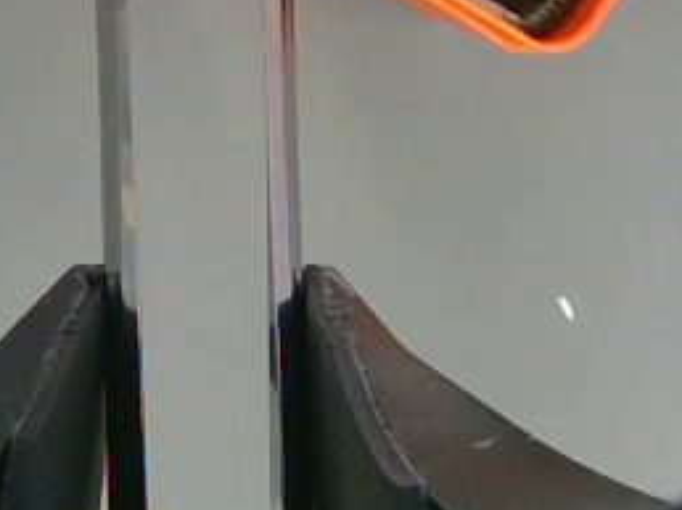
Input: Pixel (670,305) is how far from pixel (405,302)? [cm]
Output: 9.2 centimetres.
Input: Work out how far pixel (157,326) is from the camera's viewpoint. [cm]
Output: 30.5 centimetres.
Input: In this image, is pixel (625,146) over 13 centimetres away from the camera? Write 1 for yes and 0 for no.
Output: 1
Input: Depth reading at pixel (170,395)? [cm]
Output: 31.5 centimetres.
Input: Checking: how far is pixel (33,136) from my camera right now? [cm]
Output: 27.3 centimetres.
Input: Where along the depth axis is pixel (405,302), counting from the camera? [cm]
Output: 32.7 centimetres.
